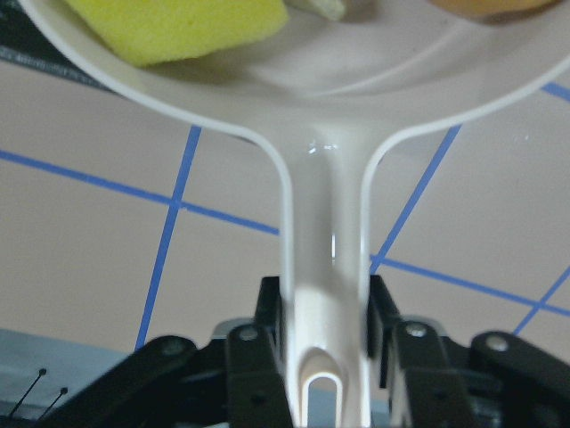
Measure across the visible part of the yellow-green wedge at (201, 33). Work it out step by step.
Actual size ≈ 6.8 cm
Edges: (95, 33), (275, 33)
Size in pixels = 275 - 95 = 180 px
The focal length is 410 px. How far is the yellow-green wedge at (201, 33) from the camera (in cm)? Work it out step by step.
Depth = focal length * actual size / size in pixels = 410 * 6.8 / 180 = 15.5 cm
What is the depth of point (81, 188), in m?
0.409
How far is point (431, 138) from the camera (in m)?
0.408
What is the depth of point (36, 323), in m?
0.485
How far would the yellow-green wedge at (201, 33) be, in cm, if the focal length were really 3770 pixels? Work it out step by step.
Depth = focal length * actual size / size in pixels = 3770 * 6.8 / 180 = 142.4 cm
